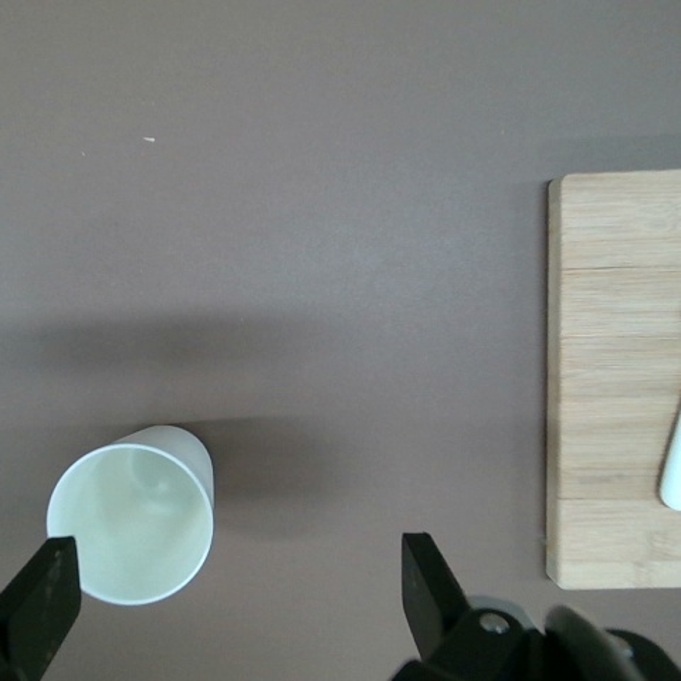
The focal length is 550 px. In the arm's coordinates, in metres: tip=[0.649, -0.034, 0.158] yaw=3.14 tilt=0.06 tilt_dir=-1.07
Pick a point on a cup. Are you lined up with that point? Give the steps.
Cup: pixel (134, 522)
Spot straight below the gripper: (262, 426)
Offset right in the image ≈ -0.070 m
Offset up in the image ≈ -0.047 m
Image right, in the arm's axes = (cos(yaw), sin(yaw)) = (cos(3.14), sin(3.14)) = (-1.000, 0.002)
Image up, in the arm's axes = (-sin(yaw), cos(yaw)) = (-0.002, -1.000)
Move = offset right · image right + offset up · image up = -0.070 · (-1.000, 0.002) + (-0.047) · (-0.002, -1.000) = (0.070, 0.047) m
Target = tip + move = (0.649, -0.034) + (0.070, 0.047) = (0.719, 0.013) m
Length of the move = √(0.070² + 0.047²) = 0.084 m
Lined up (within 0.02 m)? 0.084 ≥ 0.02, so no
